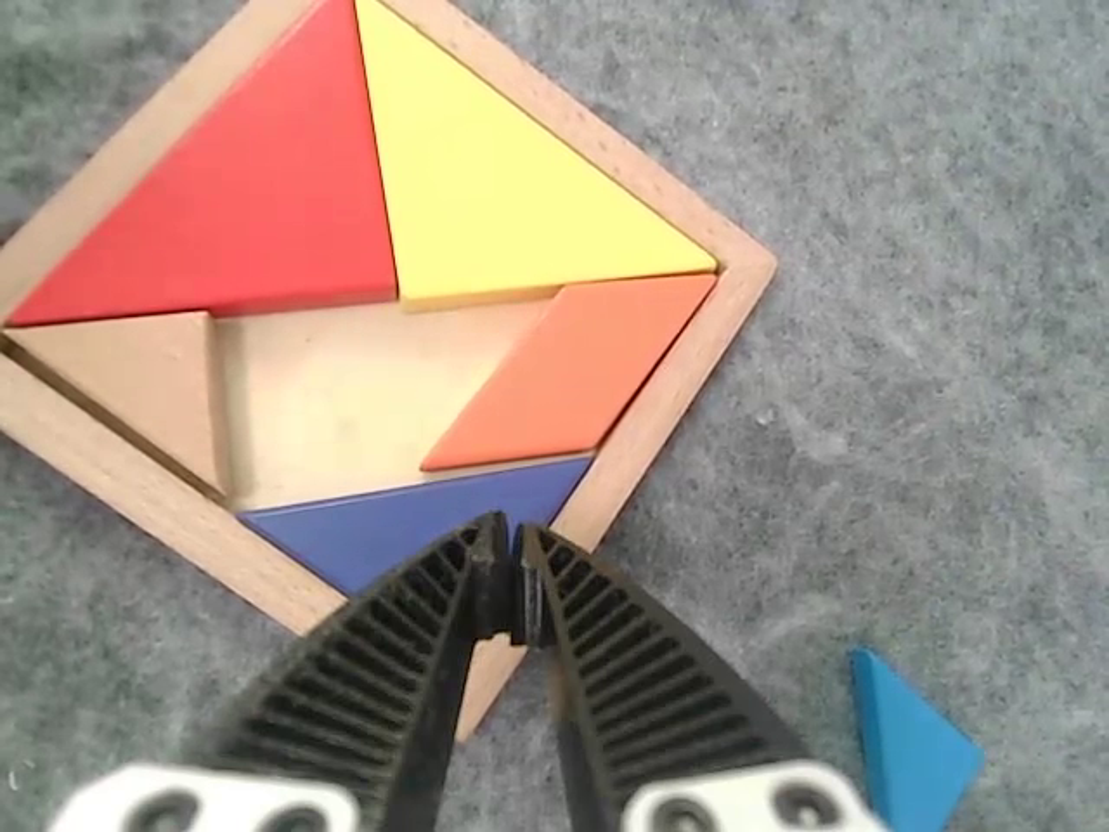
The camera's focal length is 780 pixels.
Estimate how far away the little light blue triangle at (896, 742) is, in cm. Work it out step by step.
Physical size ≈ 2.1 cm
Edges: (865, 778), (930, 704)
Size in the image = √((930 − 865)² + (778 − 704)²) = 98 px
Distance = focal length × physical size / size in the image = 780 × 2.1 / 98 = 16.7 cm
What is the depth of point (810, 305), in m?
0.187
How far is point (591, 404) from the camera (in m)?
0.161
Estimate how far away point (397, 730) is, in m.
0.086
